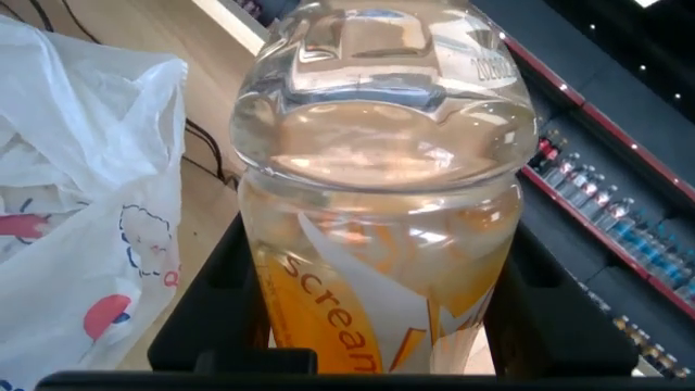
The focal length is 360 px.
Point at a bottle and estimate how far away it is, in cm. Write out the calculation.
Location: (592, 206)
Edges: (585, 215), (614, 186)
Size in the image = √((614 - 585)² + (215 - 186)²) = 41 px
Real size ≈ 19.4 cm
Depth = focal length × real size / size in the image = 360 × 19.4 / 41 = 170.3 cm
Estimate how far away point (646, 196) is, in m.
1.717
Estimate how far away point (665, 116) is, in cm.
161.2
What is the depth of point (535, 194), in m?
1.841
